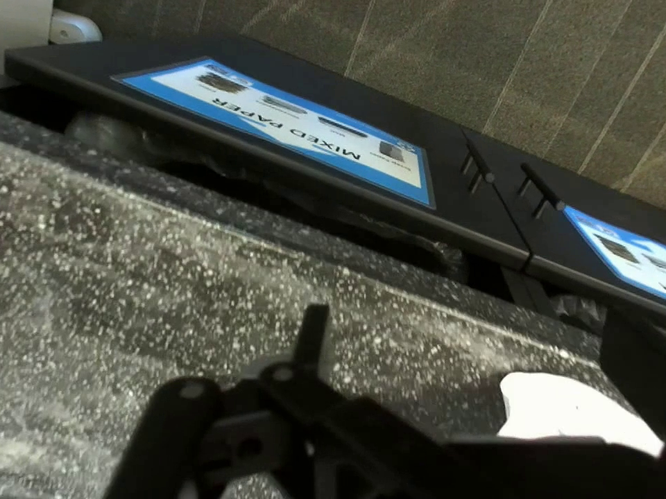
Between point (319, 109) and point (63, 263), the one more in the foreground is point (63, 263).
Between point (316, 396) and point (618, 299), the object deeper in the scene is point (618, 299).
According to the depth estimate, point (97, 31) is 108.9 centimetres from the camera.
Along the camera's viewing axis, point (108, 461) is 33.5 centimetres out.
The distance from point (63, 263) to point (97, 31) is 99.5 centimetres.
